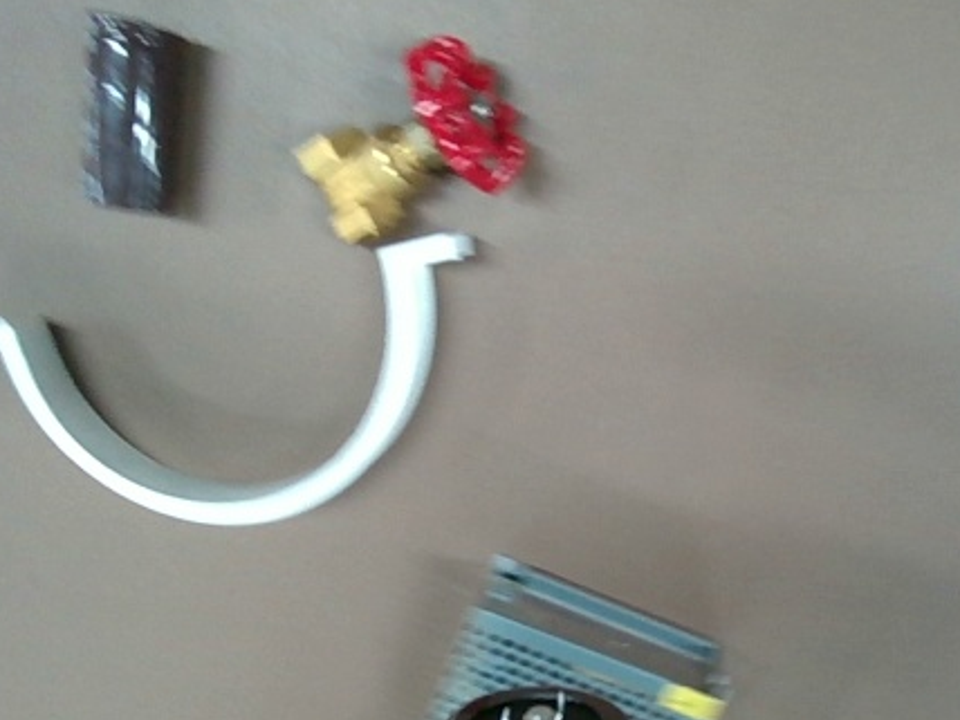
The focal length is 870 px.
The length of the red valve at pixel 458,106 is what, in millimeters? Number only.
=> 49
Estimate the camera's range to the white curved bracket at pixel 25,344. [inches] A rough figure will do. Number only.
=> 13
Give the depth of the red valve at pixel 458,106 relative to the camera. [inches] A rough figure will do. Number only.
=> 11
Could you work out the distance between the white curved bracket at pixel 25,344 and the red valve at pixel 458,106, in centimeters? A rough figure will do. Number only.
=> 19
